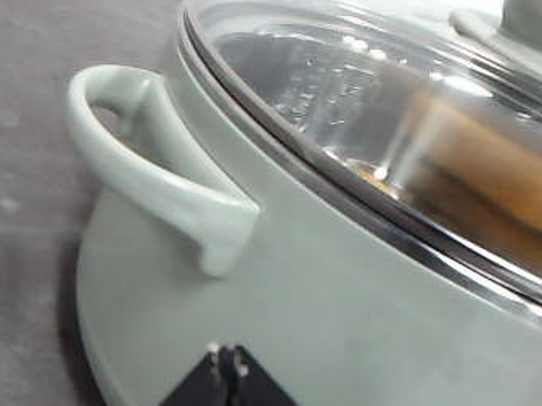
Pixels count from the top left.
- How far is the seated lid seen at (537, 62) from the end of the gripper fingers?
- 0.161 meters.
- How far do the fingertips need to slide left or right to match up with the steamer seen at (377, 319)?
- 0.038 meters to the right.
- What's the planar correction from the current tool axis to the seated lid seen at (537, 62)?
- 0.099 meters to the right, 0.038 meters up.
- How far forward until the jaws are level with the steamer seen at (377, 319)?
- 0.048 meters.
